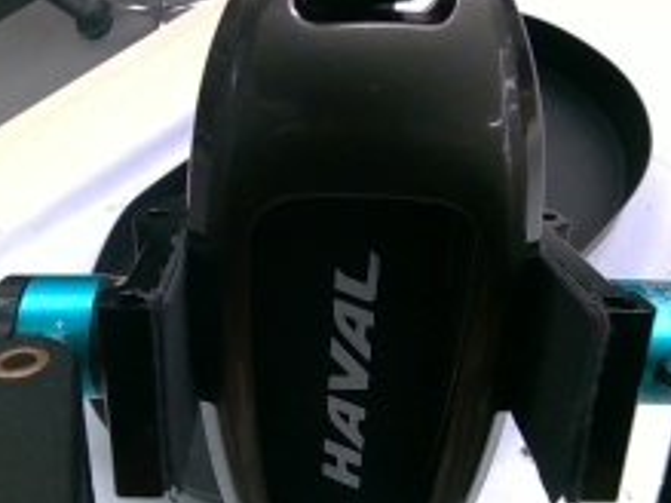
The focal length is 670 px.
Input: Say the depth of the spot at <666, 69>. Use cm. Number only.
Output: 38.6
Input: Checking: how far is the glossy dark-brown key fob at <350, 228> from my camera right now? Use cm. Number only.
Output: 8.1
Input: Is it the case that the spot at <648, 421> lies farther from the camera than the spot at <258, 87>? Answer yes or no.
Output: yes
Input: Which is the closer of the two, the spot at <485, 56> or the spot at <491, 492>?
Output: spot at <485, 56>
